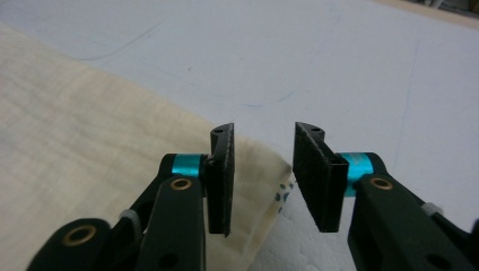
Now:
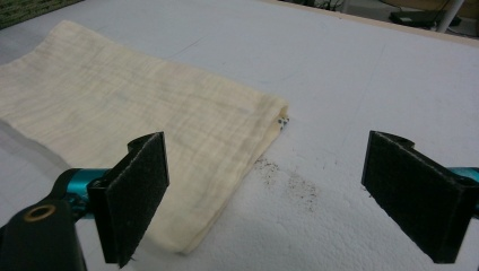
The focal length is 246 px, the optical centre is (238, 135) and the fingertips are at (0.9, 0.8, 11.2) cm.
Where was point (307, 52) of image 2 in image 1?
[313, 52]
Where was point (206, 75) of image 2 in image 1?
[154, 104]
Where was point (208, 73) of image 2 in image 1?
[158, 101]
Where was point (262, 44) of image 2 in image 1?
[248, 38]
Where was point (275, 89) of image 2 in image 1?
[268, 119]
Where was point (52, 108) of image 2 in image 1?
out of view
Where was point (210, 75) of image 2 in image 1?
[161, 104]
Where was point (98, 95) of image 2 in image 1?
out of view
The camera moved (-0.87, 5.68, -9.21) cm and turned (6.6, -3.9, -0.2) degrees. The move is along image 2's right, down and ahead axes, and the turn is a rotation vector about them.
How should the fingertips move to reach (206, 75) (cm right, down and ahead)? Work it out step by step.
Same point in image 1: (154, 104)
Lens distortion: small
Without the rotation = (154, 104) rotated by (-6.6, 3.9, 0.2) degrees = (173, 133)
Disparity in y = 133 - 75 = 58 px
Pixels from centre = 133 - 135 = -2 px
Depth = (focal length × move down - pixels from centre × move ahead) / disparity = (246 × 5.68 - (-2) × (-9.21)) / 58 = (1397.28 - 18.42) / 58 = 1378.86 / 58 = 23.8 cm
Right of the camera = (x - centre x) × depth / focal length = (206 - 238) × 23.8 / 246 = -3.1 cm
Down from the camera = (y - centre y) × depth / focal length = (75 - 135) × 23.8 / 246 = -5.8 cm
From the fingertips = (right, down, depth) - fingertips = (-3.1, -5.8, 23.8) - (0.9, 0.8, 11.2) = (-4.0, -6.6, 12.6) cm
Would the fingertips close on that exact spot? no
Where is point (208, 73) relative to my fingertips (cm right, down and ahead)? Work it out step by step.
Same point in image 1: (158, 101)
Lens distortion: small
Without the rotation = (158, 101) rotated by (-6.6, 3.9, 0.2) degrees = (177, 130)
Disparity in y = 130 - 73 = 57 px
Pixels from centre = 130 - 135 = -5 px
Depth = (focal length × move down - pixels from centre × move ahead) / disparity = (246 × 5.68 - (-5) × (-9.21)) / 57 = (1397.28 - 46.05) / 57 = 1351.23 / 57 = 23.7 cm
Right of the camera = (x - centre x) × depth / focal length = (208 - 238) × 23.7 / 246 = -2.9 cm
Down from the camera = (y - centre y) × depth / focal length = (73 - 135) × 23.7 / 246 = -6.0 cm
From the fingertips = (right, down, depth) - fingertips = (-2.9, -6.0, 23.7) - (0.9, 0.8, 11.2) = (-3.8, -6.8, 12.5) cm
Would the fingertips close on that exact spot? no
